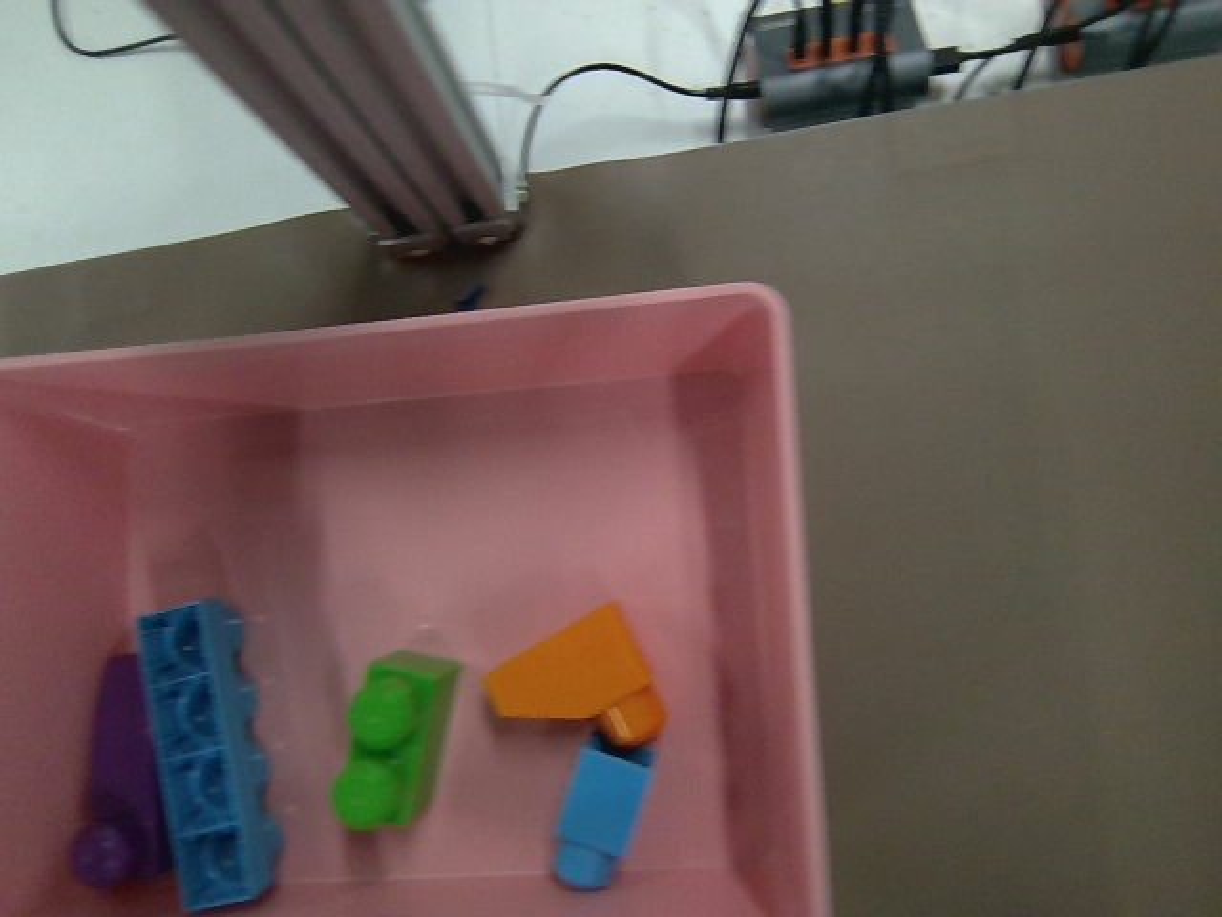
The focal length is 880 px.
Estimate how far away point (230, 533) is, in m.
0.429
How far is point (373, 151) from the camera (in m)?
0.327
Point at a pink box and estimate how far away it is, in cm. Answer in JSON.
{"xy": [443, 486], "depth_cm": 42.0}
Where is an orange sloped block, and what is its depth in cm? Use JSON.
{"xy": [587, 673], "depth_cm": 37.2}
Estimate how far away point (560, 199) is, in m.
0.427
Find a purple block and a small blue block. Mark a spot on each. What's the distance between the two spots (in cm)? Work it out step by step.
Purple block: at (121, 845), depth ~ 36.2 cm
Small blue block: at (613, 778), depth ~ 36.6 cm
Offset in the image plane ~ 20.4 cm
Depth offset = 36.6 - 36.2 = 0.4 cm
Total distance = sqrt(offset in the image plane**2 + depth offset**2) = sqrt(20.4**2 + 0.4**2) = 20.4 cm
